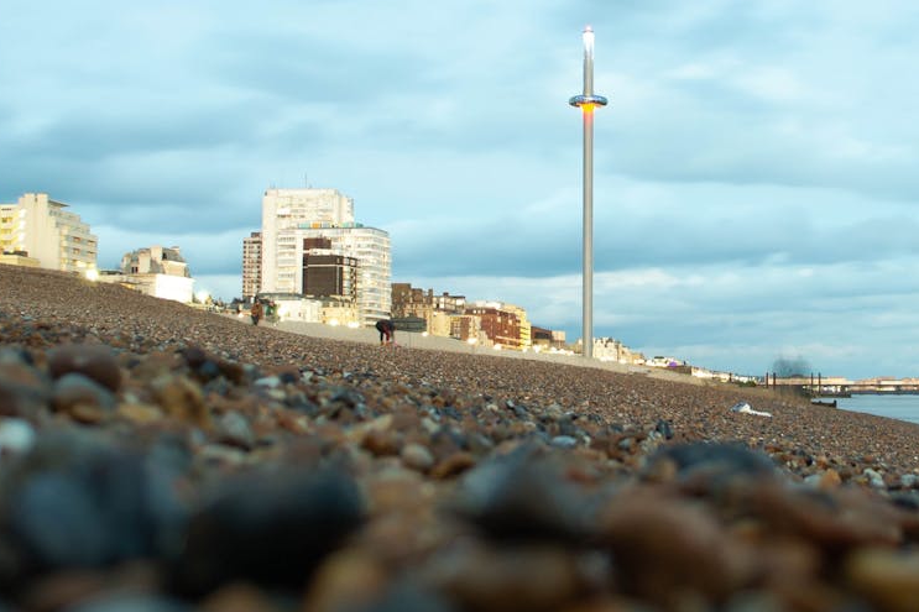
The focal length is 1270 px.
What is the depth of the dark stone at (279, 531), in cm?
238.7
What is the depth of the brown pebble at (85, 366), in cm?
464.8
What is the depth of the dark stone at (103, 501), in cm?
236.9
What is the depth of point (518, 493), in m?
2.55
